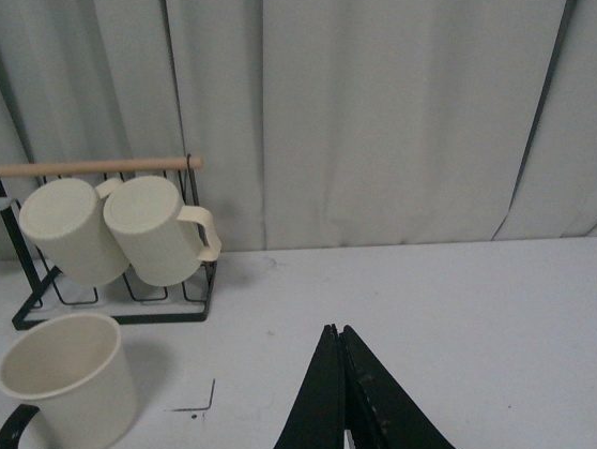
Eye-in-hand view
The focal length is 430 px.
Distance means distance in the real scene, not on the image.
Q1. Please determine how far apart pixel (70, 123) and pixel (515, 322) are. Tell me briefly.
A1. Estimated: 56.0 centimeters.

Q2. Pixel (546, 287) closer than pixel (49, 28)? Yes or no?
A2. no

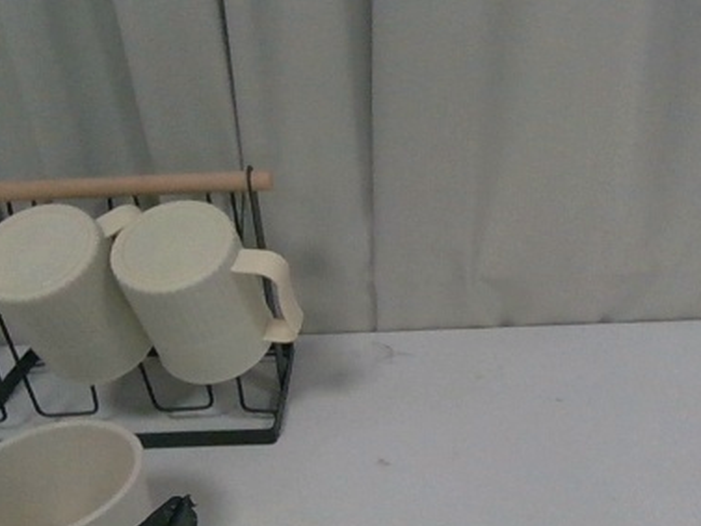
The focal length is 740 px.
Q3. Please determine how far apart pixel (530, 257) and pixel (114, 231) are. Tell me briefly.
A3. Estimated: 31.9 centimeters.

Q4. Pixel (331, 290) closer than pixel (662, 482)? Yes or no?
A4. no

